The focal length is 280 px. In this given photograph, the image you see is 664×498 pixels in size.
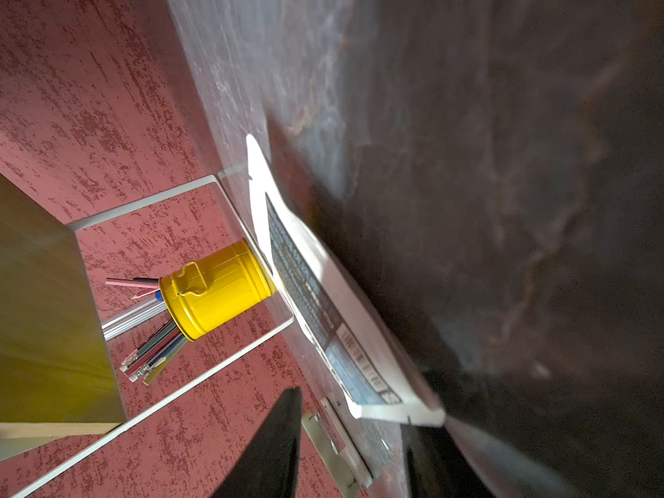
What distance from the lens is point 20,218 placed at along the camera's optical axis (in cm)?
23.9

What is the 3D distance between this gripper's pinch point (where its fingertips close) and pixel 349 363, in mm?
12

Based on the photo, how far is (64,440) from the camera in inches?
24.56

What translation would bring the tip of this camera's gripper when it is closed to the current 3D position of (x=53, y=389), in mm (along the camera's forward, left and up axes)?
(87, 176, -31)

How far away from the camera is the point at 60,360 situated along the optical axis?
7.92 inches

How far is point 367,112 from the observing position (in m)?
0.053

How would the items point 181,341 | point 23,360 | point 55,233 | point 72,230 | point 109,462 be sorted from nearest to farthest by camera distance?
point 23,360 < point 55,233 < point 72,230 < point 181,341 < point 109,462

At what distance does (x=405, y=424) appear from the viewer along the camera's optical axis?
0.091 m

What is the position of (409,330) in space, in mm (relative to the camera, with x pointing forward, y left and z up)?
(77, -22, -21)

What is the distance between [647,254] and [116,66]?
54.3cm

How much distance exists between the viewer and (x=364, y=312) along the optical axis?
0.075 meters

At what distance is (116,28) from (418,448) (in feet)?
1.709

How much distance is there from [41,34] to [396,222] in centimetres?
50.0

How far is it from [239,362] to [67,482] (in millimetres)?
358

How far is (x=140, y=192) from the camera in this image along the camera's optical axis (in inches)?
21.29

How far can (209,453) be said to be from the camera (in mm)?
618

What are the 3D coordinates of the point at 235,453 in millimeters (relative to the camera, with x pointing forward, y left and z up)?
(620, 205, -408)

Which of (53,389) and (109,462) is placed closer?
(53,389)

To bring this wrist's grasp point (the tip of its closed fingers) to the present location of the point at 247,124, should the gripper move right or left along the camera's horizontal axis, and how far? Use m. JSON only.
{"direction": "left", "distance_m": 0.044}

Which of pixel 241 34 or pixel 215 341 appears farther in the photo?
pixel 215 341

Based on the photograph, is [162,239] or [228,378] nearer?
[162,239]

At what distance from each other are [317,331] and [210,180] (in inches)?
12.28

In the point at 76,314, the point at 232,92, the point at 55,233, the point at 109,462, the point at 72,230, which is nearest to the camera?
the point at 232,92

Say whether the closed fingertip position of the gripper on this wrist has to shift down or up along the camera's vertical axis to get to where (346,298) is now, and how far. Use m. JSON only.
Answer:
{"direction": "up", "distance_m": 0.036}

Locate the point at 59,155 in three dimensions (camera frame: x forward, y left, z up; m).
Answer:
(0.431, 0.397, 0.128)

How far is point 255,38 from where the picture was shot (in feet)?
0.267

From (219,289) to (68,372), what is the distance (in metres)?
0.177
